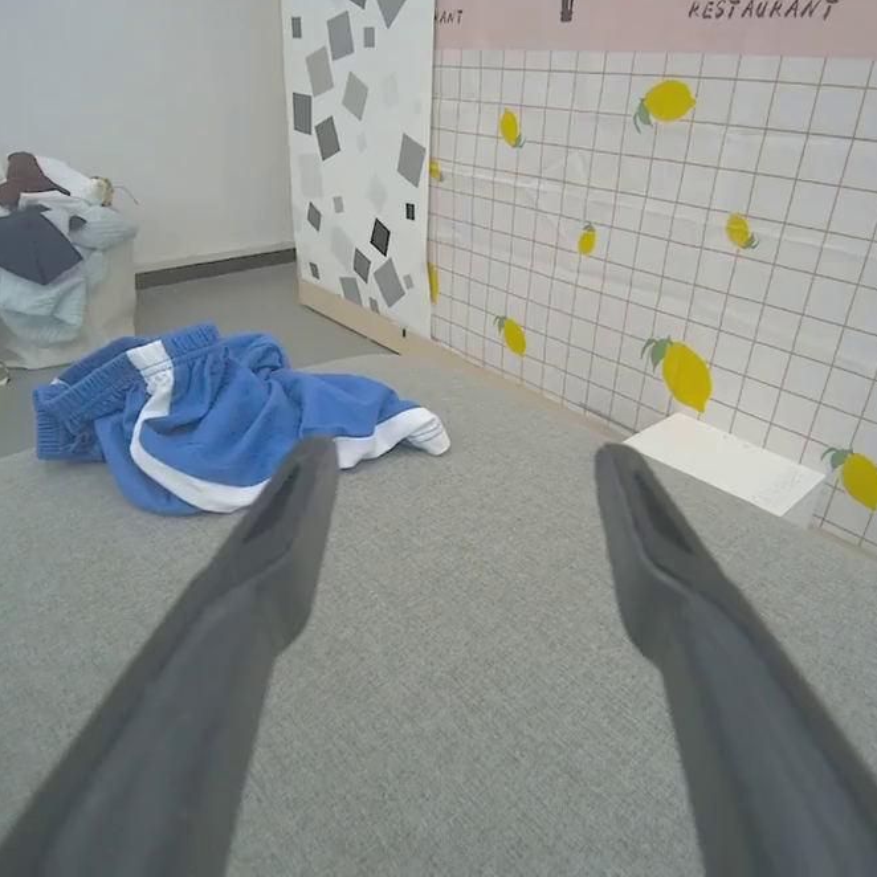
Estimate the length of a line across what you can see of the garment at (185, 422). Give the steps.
Actual span ≈ 22.2 cm
Edges: (35, 447), (391, 389)
Span in pixels = √((391 - 35)² + (447 - 389)²) = 361 px
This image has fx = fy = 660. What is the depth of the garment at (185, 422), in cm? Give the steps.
Distance from the camera = focal length × actual span / span in pixels = 660 × 22.2 / 361 = 40.6 cm
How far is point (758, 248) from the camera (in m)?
0.808
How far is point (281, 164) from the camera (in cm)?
198.4
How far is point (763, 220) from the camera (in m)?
0.794
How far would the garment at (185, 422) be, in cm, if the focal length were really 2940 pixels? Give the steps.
Distance from the camera = focal length × actual span / span in pixels = 2940 × 22.2 / 361 = 180.8 cm
